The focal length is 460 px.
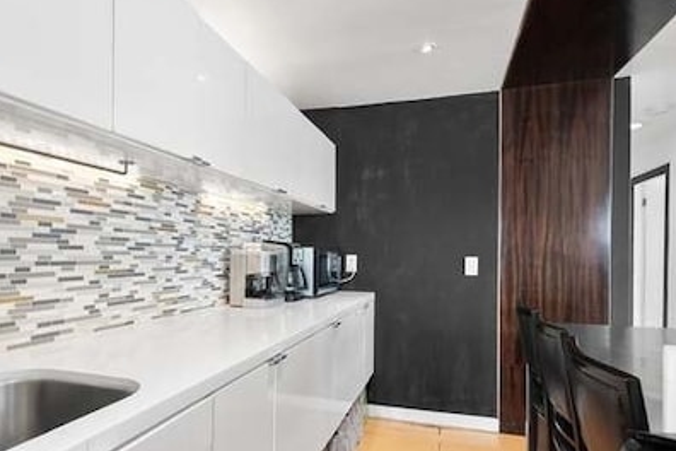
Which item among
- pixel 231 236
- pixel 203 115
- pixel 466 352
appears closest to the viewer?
pixel 203 115

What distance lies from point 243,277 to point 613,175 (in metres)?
2.47

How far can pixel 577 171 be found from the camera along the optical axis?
3135mm

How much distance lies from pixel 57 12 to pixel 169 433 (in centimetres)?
99

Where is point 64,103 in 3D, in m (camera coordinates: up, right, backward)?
(0.29, -0.66, -1.08)

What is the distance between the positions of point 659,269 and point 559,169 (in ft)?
10.3

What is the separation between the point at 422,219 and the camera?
3.45m

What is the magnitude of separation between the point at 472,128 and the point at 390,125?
0.59 meters

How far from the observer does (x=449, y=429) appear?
10.5 feet

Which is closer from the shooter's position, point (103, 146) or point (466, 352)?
point (103, 146)

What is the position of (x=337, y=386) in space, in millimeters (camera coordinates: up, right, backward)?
(-813, -9, -2252)

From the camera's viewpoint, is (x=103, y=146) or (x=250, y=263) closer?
(x=103, y=146)

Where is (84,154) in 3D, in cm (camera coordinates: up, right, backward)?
(22, -82, -145)

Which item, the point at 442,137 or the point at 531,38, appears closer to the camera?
the point at 531,38

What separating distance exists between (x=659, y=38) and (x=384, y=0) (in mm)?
1576

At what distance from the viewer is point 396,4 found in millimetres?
2186

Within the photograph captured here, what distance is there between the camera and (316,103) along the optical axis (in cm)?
358

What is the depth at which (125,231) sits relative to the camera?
1.75 metres

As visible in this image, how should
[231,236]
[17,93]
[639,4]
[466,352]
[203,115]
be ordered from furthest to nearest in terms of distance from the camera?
[466,352] > [231,236] > [639,4] > [203,115] > [17,93]

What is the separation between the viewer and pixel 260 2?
2123 mm

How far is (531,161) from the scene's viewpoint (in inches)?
127

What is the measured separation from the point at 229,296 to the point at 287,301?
1.11 ft

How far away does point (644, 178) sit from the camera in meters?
5.36
